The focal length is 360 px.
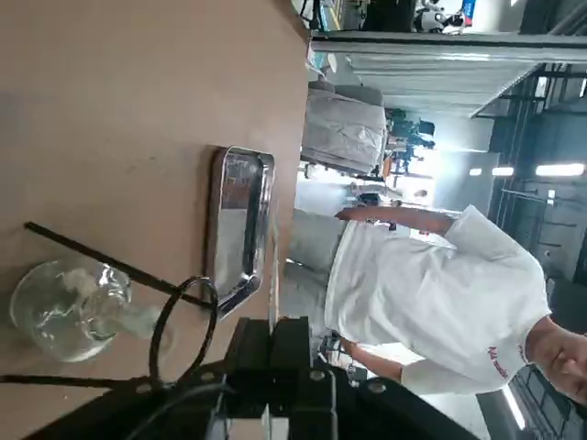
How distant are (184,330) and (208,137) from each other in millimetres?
265

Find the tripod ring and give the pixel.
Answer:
[183, 316]

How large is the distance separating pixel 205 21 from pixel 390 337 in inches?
35.29

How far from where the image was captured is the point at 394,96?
5.720m

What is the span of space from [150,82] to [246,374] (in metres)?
0.334

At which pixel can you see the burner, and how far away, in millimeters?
(61, 308), 245 millimeters

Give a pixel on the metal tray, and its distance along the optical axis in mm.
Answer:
[239, 229], 615 mm

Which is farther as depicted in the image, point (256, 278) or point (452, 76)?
point (452, 76)

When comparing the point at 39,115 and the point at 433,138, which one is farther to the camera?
the point at 433,138

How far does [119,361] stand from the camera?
0.369m

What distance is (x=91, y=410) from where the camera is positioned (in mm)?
83

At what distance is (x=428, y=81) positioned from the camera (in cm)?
494.3

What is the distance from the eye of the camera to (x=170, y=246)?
1.395ft

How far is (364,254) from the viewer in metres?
1.037

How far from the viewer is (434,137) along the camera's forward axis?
5.754 m

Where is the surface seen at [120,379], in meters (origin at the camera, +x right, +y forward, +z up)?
(-0.187, 0.375, -0.166)

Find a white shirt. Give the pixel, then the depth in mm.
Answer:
(422,293), 952 mm

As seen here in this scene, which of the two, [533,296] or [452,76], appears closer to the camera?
[533,296]

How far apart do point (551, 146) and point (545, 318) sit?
528.4 centimetres

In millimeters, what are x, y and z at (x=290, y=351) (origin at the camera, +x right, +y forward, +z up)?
(-2, 115, -41)

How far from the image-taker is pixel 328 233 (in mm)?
1092
